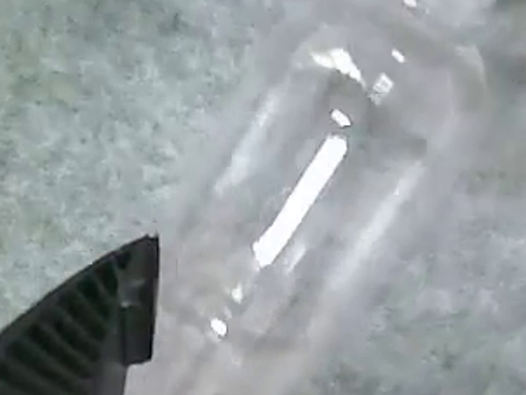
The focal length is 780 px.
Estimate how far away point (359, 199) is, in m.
0.171
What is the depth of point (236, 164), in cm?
16.8
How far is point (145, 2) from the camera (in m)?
0.156
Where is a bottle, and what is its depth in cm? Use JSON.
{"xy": [338, 147], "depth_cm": 16.6}
